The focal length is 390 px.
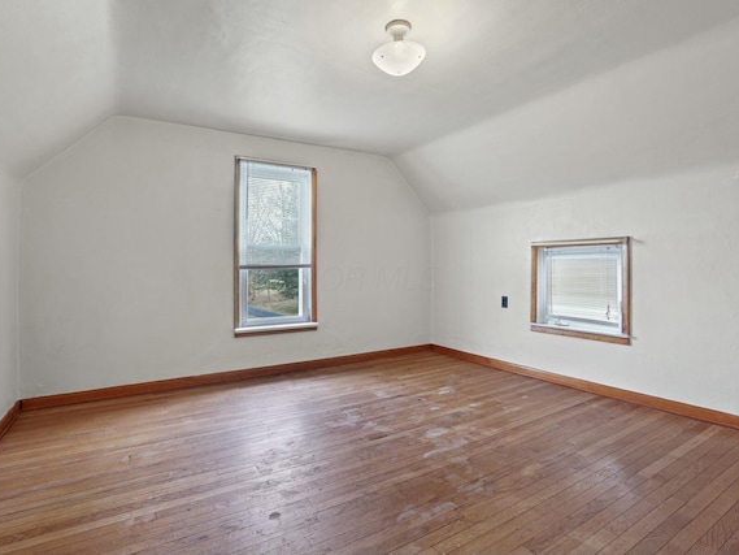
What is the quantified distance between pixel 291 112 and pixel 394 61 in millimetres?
1417

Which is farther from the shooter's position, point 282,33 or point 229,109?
point 229,109

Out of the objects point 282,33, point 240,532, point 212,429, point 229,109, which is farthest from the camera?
point 229,109

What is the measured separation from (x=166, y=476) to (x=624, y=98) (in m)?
3.83

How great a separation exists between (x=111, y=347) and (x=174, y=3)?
109 inches

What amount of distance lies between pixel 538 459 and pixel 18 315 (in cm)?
395

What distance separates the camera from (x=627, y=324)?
3.46 m

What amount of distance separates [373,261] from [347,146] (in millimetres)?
1406

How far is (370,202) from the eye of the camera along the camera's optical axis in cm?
486

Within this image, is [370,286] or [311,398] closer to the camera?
[311,398]

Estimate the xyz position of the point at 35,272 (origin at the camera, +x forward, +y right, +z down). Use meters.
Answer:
(3.09, -2.73, -0.04)

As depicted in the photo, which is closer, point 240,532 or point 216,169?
point 240,532

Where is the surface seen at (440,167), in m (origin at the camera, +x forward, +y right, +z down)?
(4.54, 0.82, -1.27)

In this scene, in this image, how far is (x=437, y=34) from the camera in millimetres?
2280

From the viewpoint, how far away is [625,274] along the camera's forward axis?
348 cm

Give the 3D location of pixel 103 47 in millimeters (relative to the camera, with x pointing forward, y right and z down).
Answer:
(2200, -1536, -1324)

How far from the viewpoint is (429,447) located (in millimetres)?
2515

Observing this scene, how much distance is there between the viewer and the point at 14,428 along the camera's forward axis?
8.90 feet

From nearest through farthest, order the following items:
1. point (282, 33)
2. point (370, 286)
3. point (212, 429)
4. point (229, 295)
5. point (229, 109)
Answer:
point (282, 33) < point (212, 429) < point (229, 109) < point (229, 295) < point (370, 286)

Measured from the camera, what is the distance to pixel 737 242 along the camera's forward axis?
2.90 meters

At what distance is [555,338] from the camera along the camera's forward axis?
404 cm

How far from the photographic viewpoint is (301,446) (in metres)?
2.53

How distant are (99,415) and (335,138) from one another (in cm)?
332
